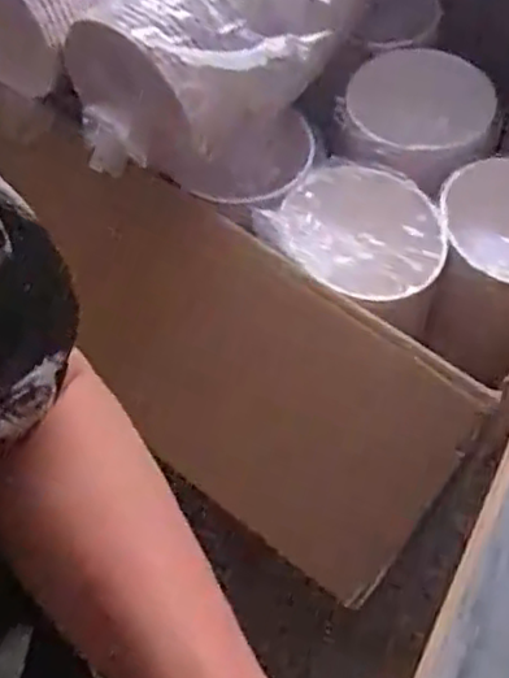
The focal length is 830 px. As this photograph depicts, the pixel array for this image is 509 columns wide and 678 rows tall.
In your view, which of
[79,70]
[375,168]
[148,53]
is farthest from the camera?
[375,168]

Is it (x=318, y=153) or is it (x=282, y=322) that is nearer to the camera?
(x=282, y=322)

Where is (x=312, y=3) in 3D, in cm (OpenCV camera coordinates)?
(5.6, -32.3, 76.9)

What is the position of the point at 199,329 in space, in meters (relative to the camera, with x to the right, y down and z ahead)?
(-0.053, -0.010, 0.799)

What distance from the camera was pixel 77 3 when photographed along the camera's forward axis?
29.09 inches

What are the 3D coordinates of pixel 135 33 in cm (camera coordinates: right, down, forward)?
(-10.3, -26.4, 69.5)

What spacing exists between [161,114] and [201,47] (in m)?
0.07

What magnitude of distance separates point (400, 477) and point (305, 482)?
0.09 metres

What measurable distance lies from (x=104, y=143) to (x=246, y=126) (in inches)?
6.08

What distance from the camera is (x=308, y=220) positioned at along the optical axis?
31.72 inches

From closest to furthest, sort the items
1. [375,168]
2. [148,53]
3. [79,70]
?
[148,53], [79,70], [375,168]

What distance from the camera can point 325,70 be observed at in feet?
2.86

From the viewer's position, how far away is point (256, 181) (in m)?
0.85

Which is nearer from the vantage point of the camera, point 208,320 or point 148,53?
point 148,53

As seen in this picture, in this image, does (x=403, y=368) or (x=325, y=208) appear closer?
(x=403, y=368)

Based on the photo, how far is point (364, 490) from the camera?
0.75m

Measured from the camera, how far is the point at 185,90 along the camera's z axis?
0.71m

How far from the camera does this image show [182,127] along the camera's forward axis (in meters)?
0.73

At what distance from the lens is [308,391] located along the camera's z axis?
77.3cm

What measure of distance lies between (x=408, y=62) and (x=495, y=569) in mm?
633

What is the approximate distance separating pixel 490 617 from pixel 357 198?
48.9 cm

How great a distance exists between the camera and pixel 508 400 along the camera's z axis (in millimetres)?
717
